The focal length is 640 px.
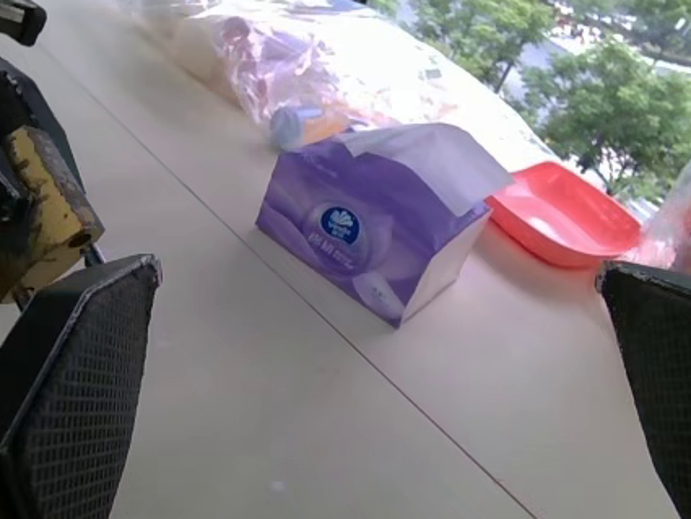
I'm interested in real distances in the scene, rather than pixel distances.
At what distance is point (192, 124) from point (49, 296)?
1.370 feet

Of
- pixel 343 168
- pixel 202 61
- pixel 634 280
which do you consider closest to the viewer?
pixel 634 280

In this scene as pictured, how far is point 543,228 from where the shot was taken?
510 mm

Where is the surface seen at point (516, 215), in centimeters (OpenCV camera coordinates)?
(12.6, -3.3, 49.4)

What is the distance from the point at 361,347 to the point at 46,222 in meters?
0.25

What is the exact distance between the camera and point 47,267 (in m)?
0.11

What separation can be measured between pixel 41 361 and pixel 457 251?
0.32 m

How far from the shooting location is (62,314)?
0.07 m

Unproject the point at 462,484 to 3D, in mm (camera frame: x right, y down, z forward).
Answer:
(48, 94, 277)

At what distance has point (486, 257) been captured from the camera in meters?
0.44

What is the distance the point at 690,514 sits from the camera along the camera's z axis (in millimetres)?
80

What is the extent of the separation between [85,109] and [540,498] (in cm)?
38.8

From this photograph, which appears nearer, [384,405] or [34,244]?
[34,244]

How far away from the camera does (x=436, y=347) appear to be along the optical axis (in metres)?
0.36

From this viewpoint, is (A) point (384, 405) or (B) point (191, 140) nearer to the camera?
(A) point (384, 405)

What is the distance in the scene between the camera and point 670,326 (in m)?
0.09

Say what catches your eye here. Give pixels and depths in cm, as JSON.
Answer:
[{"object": "padlock", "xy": [26, 223], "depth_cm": 10.7}]

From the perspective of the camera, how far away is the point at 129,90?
492 mm
